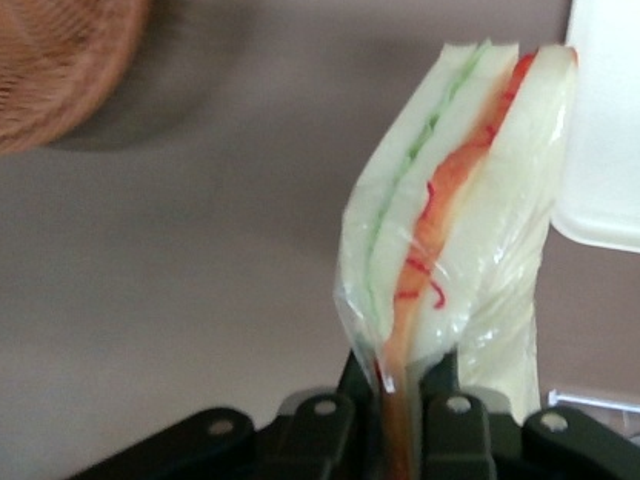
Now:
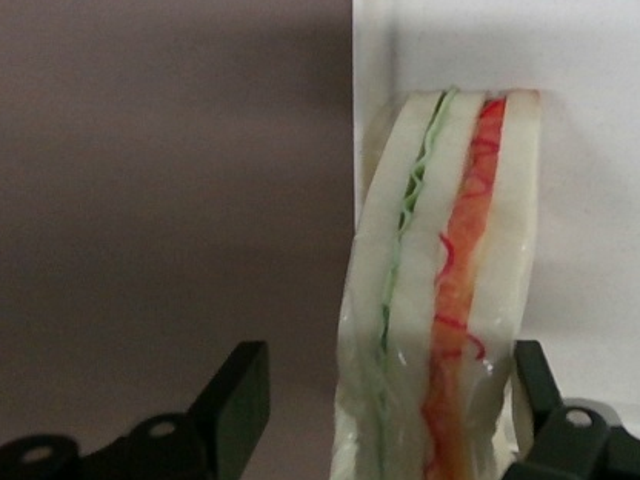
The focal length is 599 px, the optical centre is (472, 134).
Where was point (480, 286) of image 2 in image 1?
moved
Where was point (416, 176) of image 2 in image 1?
moved
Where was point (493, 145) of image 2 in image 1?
moved
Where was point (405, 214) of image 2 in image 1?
moved
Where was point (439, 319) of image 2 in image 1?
moved
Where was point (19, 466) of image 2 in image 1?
on the gripper
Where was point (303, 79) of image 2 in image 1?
[529, 3]
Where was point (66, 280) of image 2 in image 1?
[333, 132]
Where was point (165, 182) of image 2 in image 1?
[419, 66]
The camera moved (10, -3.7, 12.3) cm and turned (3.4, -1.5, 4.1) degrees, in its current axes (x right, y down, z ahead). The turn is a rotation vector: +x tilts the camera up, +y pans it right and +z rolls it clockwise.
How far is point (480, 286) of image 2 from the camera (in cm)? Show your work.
Same point in image 1: it moved, so can't triangulate
Estimated depth ≈ 15.1 cm
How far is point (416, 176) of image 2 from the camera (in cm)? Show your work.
Same point in image 1: it moved, so can't triangulate
Estimated depth ≈ 17.8 cm
